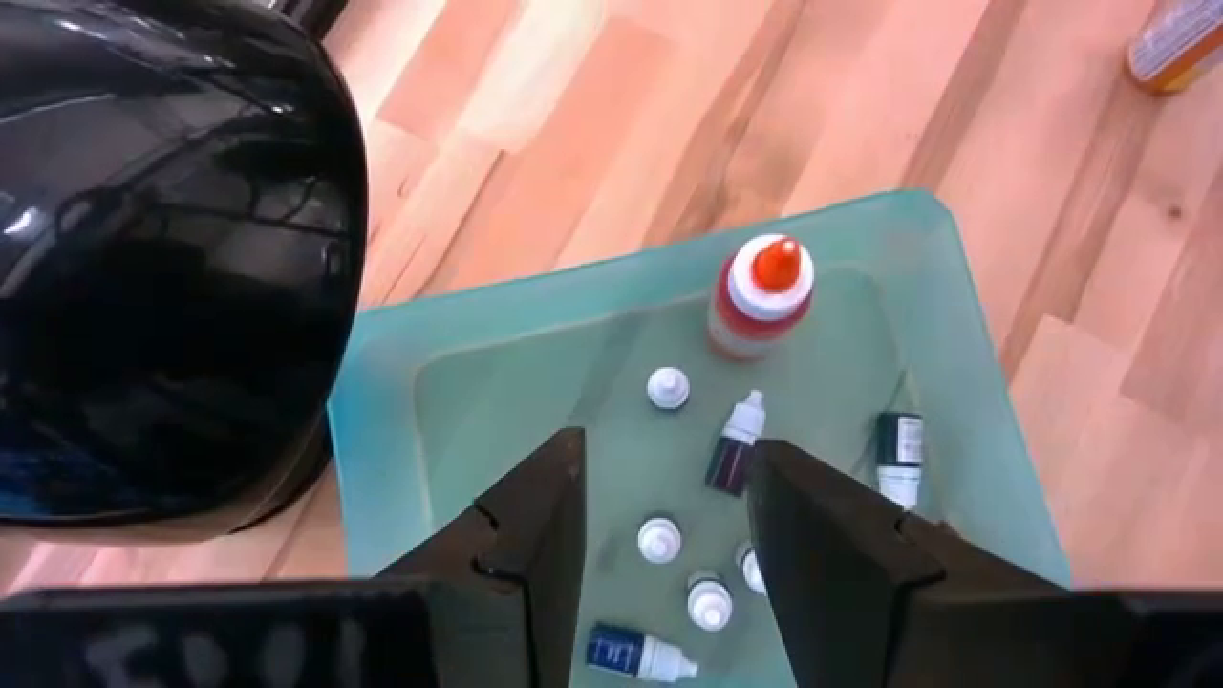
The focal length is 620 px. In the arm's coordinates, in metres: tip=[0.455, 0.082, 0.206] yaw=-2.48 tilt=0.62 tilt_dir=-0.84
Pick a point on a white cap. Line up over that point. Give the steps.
White cap: pixel (669, 381)
Spot straight below the gripper: (660, 496)
Error right in the image ≈ 0.004 m
Error up in the image ≈ 0.046 m
Image right, in the arm's axes = (cos(yaw), sin(yaw)) = (cos(-2.48), sin(-2.48)) = (-0.789, -0.614)
Image up, in the arm's axes = (-sin(yaw), cos(yaw)) = (0.614, -0.789)
Move = error right · image right + error up · image up = 0.004 · (-0.789, -0.614) + 0.046 · (0.614, -0.789) = (0.025, -0.039) m
Target = tip + move = (0.455, 0.082) + (0.025, -0.039) = (0.480, 0.043) m
Distance to move = √(0.025² + (-0.039)²) = 0.046 m
Lined up to begin with (within 0.02 m)? 0.046 ≥ 0.02, so no
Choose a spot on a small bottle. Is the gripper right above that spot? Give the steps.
Small bottle: pixel (767, 279)
Spot straight below the gripper: (660, 496)
Error right in the image ≈ 0.035 m
Error up in the image ≈ 0.066 m
Image right, in the arm's axes = (cos(yaw), sin(yaw)) = (cos(-2.48), sin(-2.48)) = (-0.789, -0.614)
Image up, in the arm's axes = (-sin(yaw), cos(yaw)) = (0.614, -0.789)
Move = error right · image right + error up · image up = 0.035 · (-0.789, -0.614) + 0.066 · (0.614, -0.789) = (0.013, -0.074) m
Target = tip + move = (0.455, 0.082) + (0.013, -0.074) = (0.468, 0.008) m
Distance to move = √(0.013² + (-0.074)²) = 0.075 m
Lined up (within 0.02 m)? 0.075 ≥ 0.02, so no
